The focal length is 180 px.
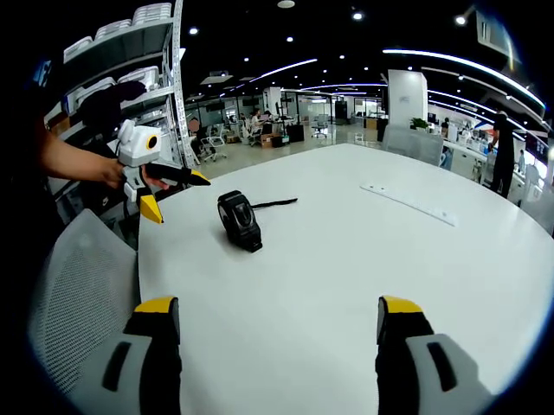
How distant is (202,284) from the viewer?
0.806ft

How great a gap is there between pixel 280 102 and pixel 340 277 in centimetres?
647.0

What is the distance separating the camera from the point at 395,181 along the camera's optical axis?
0.514 m

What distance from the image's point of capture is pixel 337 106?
5.281m

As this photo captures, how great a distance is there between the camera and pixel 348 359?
0.138m

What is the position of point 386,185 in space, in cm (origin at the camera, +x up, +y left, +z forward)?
(8.4, -32.5, 48.7)

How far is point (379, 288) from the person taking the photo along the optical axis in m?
0.211

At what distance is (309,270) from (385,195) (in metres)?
0.325

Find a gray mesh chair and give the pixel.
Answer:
[83,269]

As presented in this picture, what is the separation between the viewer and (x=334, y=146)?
0.978 m

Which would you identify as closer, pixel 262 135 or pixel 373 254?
pixel 373 254

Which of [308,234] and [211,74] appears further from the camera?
[211,74]

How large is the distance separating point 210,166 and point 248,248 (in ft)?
13.120

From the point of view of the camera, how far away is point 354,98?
5.072 metres

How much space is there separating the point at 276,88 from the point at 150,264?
6.634 metres

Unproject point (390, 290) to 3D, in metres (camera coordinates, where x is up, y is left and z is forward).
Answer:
(-0.107, -0.154, 0.204)

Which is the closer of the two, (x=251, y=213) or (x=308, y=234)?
(x=251, y=213)

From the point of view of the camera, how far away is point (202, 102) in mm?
5000
